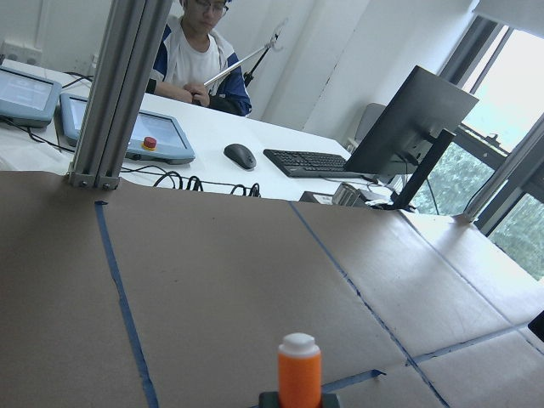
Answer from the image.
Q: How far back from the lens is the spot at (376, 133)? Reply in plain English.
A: Its depth is about 103.9 cm.
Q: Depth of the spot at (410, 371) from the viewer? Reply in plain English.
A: Maybe 57.9 cm.
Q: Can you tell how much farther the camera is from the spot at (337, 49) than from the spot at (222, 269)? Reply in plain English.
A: 169.2 cm.
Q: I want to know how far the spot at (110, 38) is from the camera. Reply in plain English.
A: It's about 47.6 cm away.
